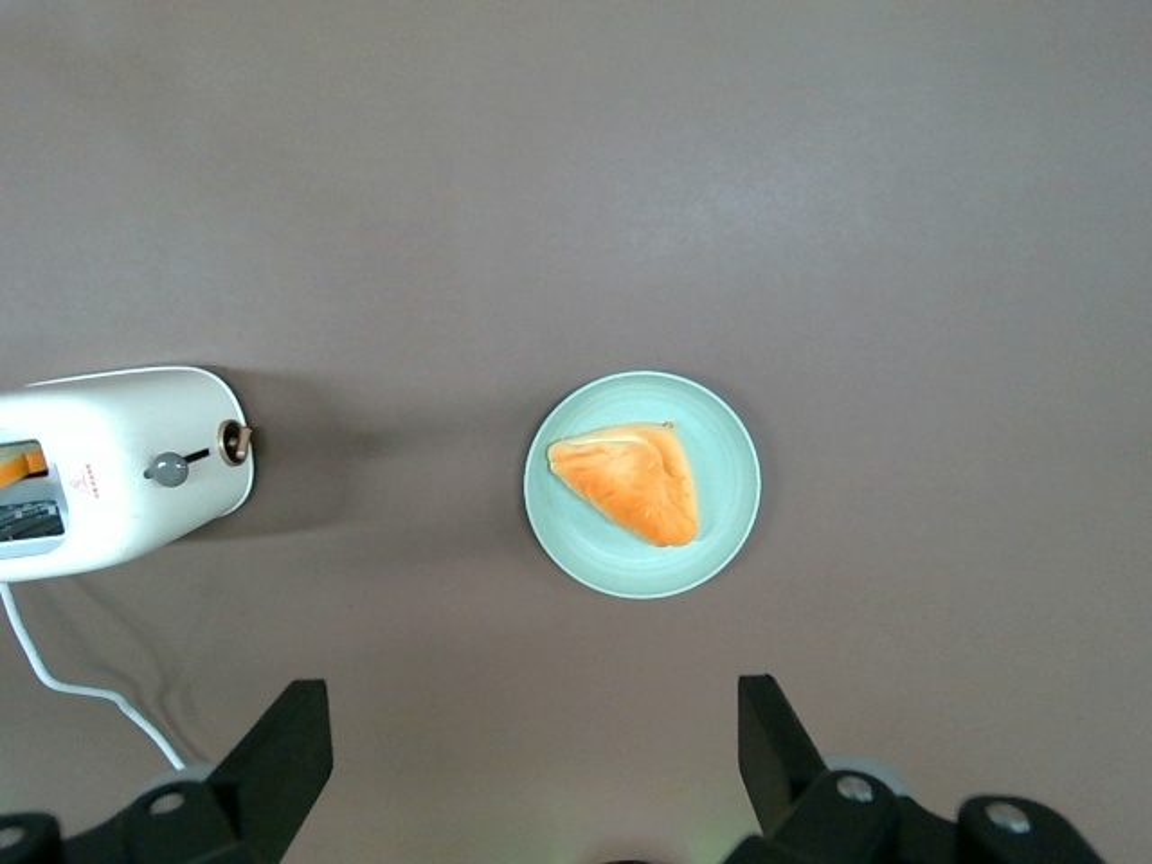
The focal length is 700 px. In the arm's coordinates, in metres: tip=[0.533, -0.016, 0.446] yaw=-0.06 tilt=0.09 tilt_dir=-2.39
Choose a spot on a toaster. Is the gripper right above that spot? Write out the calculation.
Toaster: pixel (126, 472)
Spot straight below the gripper: (605, 397)
Gap right in the picture ≈ -0.318 m
Gap up in the picture ≈ -0.025 m
Picture right, in the arm's axes = (cos(yaw), sin(yaw)) = (cos(-0.06), sin(-0.06)) = (0.998, -0.060)
Picture up, in the arm's axes = (-sin(yaw), cos(yaw)) = (0.060, 0.998)
Move = gap right × picture right + gap up × picture up = -0.318 × (0.998, -0.060) + (-0.025) × (0.060, 0.998) = (-0.319, -0.006) m
Goal = tip + move = (0.533, -0.016) + (-0.319, -0.006) = (0.214, -0.022) m
Distance to move = √((-0.319)² + (-0.006)²) = 0.319 m
Lined up (within 0.02 m)? 0.319 ≥ 0.02, so no
